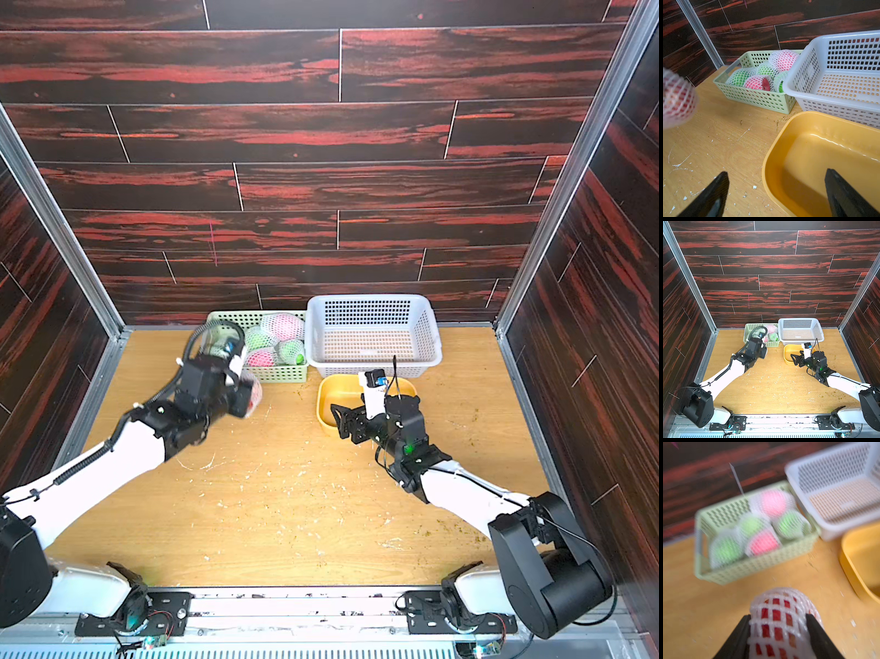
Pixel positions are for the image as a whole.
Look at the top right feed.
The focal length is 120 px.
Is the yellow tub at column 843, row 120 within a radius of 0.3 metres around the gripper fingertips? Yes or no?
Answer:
yes
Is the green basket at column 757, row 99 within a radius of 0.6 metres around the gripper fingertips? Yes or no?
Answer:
yes
